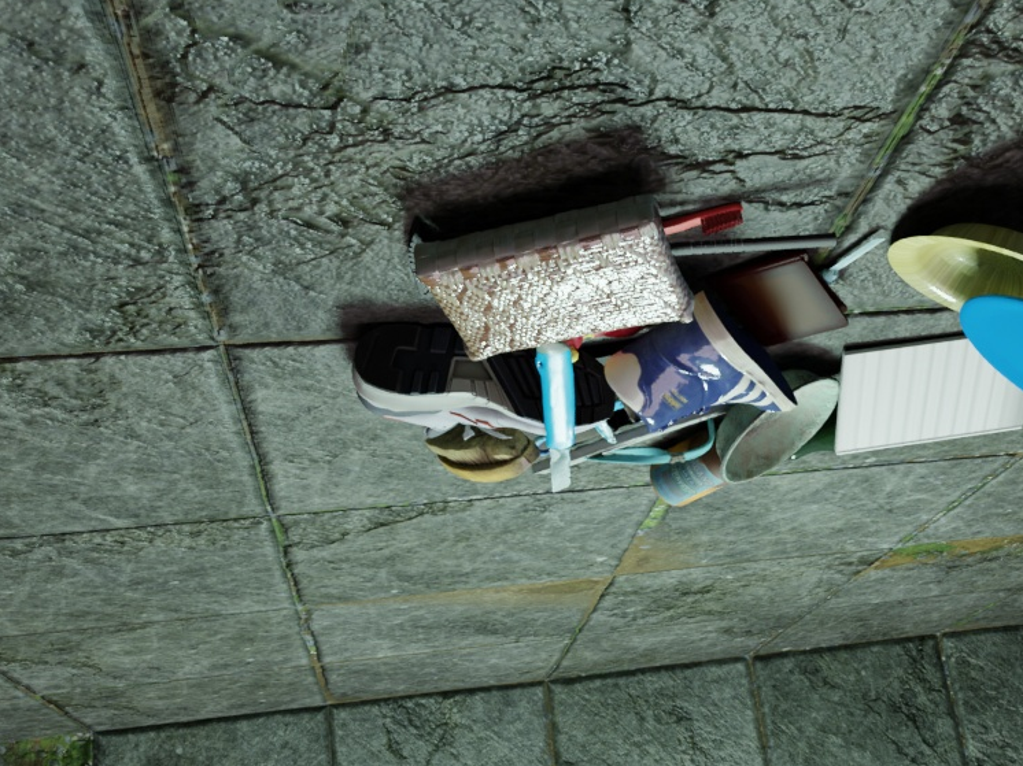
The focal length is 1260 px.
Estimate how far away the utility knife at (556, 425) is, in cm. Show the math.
Edges: (556, 342), (556, 492)
True size across the line of sight ≈ 12.9 cm
Apparent size = 492 − 342 = 150 px
Distance from the camera = focal length × true size / apparent size = 1260 × 12.9 / 150 = 108.4 cm
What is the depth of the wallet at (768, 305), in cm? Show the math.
Edges: (706, 282), (846, 324)
True size across the line of sight ≈ 12.7 cm
Apparent size = √((846 − 706)² + (324 − 282)²) = 146 px
Distance from the camera = focal length × true size / apparent size = 1260 × 12.7 / 146 = 109.6 cm
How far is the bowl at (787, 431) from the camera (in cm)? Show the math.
Edges: (719, 461), (838, 381)
True size across the line of sight ≈ 15.0 cm
Apparent size = √((838 − 719)² + (461 − 381)²) = 143 px
Distance from the camera = focal length × true size / apparent size = 1260 × 15.0 / 143 = 132.2 cm
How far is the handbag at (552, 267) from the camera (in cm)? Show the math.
Edges: (435, 301), (670, 251)
True size across the line of sight ≈ 17.8 cm
Apparent size = √((670 − 435)² + (301 − 251)²) = 240 px
Distance from the camera = focal length × true size / apparent size = 1260 × 17.8 / 240 = 93.5 cm
